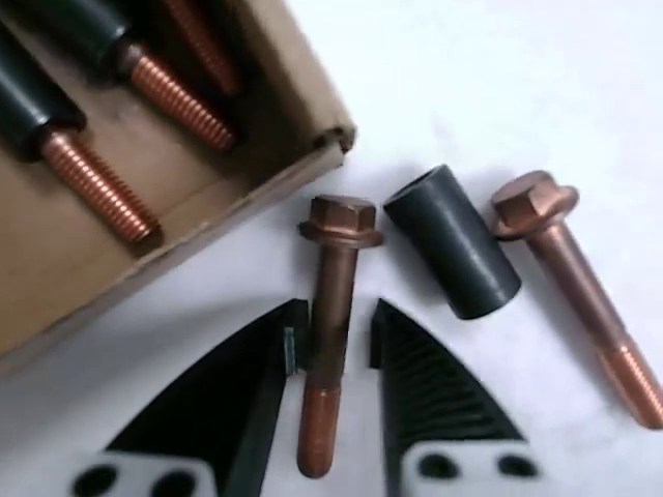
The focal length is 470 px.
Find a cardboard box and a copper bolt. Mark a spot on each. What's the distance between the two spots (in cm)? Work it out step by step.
Cardboard box: at (65, 268), depth ≈ 12.4 cm
Copper bolt: at (77, 165), depth ≈ 10.9 cm
Offset across the image ≈ 2.7 cm
Depth offset = 12.4 − 10.9 = 1.5 cm
Straight-line distance = √(offset across the image² + depth offset²) = √(2.7² + 1.5²) = 3.1 cm
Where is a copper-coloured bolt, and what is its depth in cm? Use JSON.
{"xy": [342, 222], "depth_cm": 10.8}
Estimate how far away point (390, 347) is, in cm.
11.1
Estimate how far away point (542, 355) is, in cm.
12.4
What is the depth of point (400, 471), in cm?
7.6
